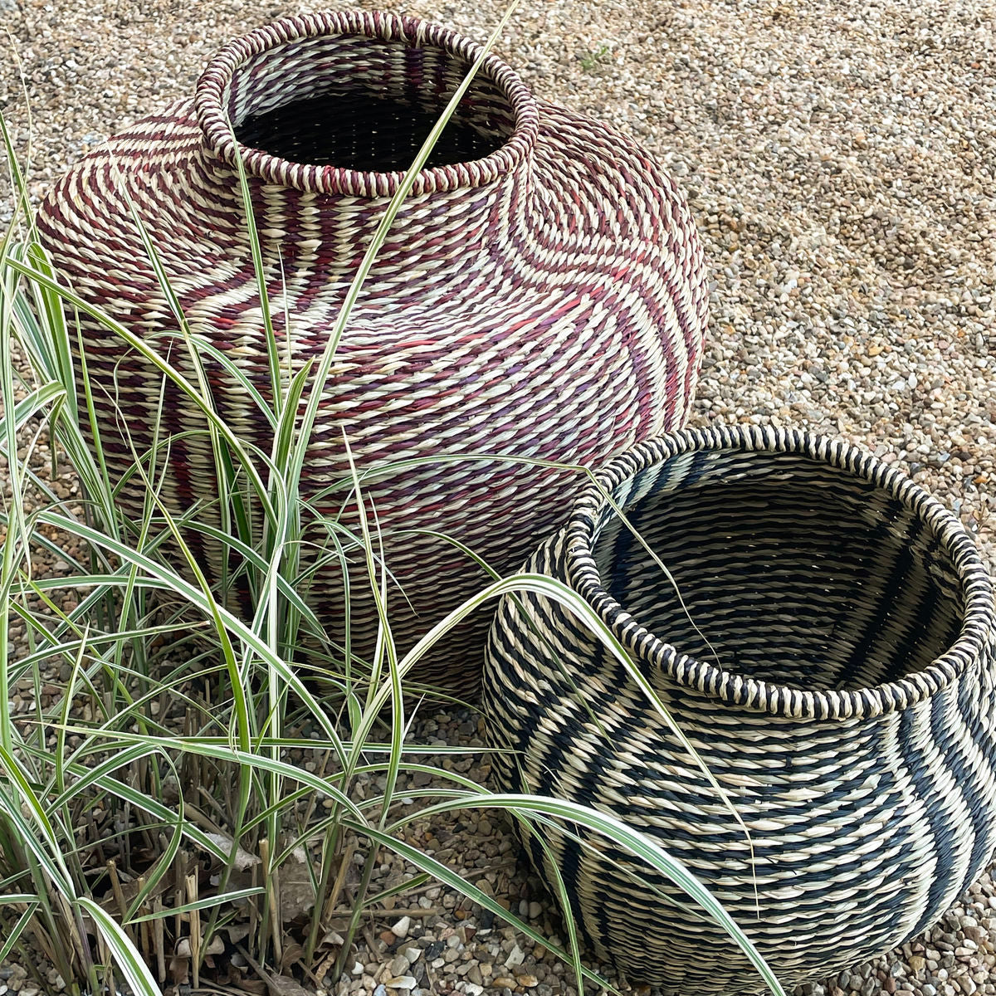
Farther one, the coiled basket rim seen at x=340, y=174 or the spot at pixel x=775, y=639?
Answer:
the spot at pixel x=775, y=639
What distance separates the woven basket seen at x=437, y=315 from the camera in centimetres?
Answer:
124 centimeters
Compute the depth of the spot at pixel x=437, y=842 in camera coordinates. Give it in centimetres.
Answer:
134 centimeters
